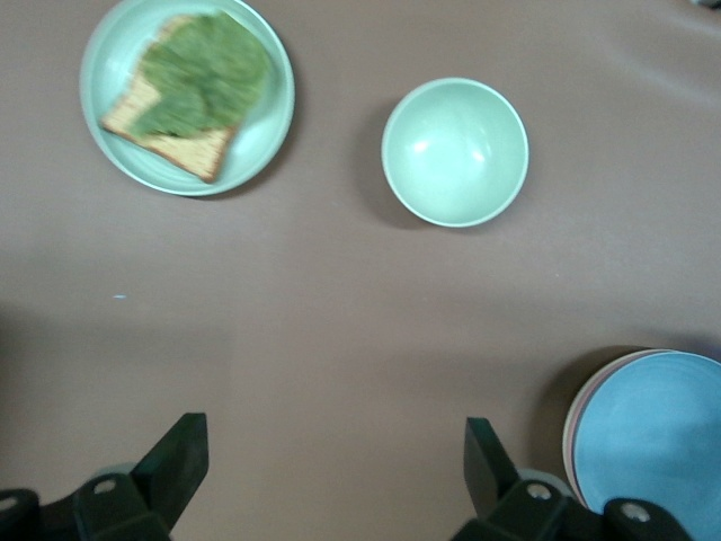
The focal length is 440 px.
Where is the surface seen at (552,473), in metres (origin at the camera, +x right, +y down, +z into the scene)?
(0.207, 0.218, 0.475)

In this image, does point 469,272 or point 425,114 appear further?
point 469,272

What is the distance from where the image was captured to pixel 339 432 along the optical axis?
46.5cm

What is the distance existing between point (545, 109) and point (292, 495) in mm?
489

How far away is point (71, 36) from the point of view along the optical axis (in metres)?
0.43

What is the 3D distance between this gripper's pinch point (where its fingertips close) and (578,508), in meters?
0.09

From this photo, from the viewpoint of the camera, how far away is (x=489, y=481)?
4.66 inches

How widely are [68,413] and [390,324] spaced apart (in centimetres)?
35.1

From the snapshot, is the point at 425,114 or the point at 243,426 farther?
the point at 243,426

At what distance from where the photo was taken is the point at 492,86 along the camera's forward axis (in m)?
0.45

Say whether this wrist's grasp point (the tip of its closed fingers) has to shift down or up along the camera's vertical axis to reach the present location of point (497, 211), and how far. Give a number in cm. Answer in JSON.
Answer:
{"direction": "up", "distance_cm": 12.3}

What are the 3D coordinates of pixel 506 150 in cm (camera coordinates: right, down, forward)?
(13.9, -12.2, 42.4)

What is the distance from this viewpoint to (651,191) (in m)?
0.46

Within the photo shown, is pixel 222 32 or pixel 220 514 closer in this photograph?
pixel 222 32

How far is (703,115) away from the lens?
46.1 centimetres

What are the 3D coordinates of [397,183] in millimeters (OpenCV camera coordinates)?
(31, -88, 416)

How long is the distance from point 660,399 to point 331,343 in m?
0.34

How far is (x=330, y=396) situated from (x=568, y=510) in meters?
0.38

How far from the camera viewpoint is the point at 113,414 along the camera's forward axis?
0.46 meters

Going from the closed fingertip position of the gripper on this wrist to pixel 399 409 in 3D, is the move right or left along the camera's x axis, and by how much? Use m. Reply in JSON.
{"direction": "right", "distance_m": 0.048}

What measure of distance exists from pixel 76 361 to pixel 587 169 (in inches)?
22.58

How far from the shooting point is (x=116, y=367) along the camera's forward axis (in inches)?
17.83

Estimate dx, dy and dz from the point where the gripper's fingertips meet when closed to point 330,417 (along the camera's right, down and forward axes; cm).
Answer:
(-2.5, 8.9, 29.9)

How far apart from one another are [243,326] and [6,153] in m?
0.30

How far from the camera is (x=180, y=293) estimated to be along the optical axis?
0.45 m
